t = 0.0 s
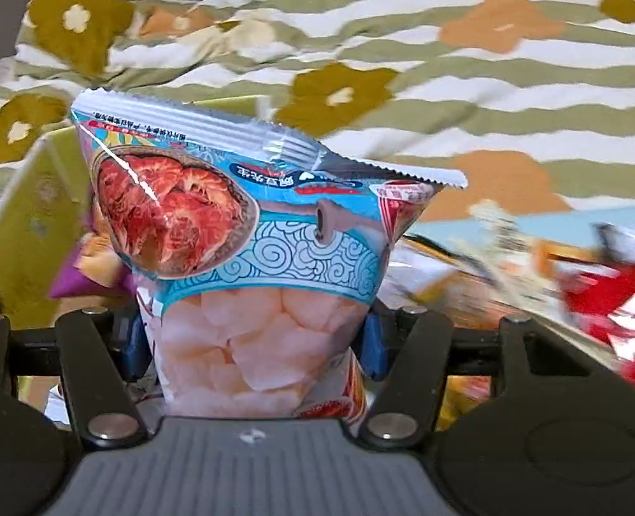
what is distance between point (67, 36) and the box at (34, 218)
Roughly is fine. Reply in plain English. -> Measured in 3D, the distance from point (67, 36) to the box at (34, 218) is 866 millimeters.
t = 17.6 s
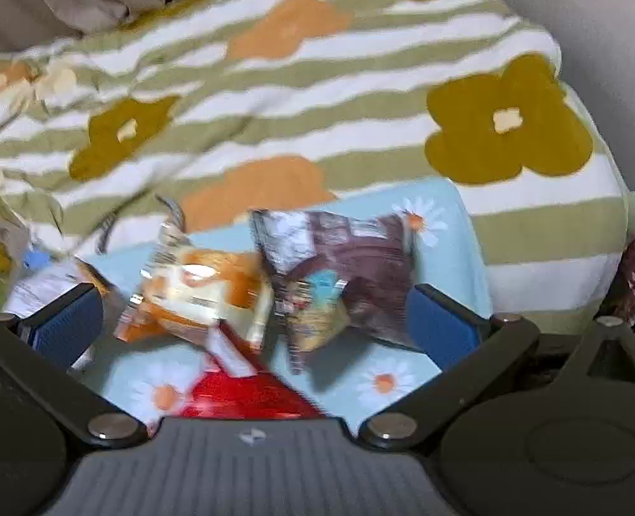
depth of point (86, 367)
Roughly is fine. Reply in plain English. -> In this image, the depth of point (86, 367) is roughly 350 millimeters.
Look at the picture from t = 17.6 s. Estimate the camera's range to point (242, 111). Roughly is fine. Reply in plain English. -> The range from the camera to point (242, 111) is 766 millimeters.
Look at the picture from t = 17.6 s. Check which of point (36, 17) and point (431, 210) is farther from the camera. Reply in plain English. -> Of point (36, 17) and point (431, 210), the one with the larger depth is point (36, 17).
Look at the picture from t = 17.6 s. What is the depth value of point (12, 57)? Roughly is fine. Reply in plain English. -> The z-distance from the camera to point (12, 57) is 1141 millimeters.
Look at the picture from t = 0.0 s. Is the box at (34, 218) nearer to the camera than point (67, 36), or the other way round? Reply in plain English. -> Of the two, point (67, 36) and the box at (34, 218), the one nearest the camera is the box at (34, 218).
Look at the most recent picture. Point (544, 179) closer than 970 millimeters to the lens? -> Yes.
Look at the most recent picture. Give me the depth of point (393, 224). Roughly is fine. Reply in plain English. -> The photo places point (393, 224) at a depth of 315 millimeters.
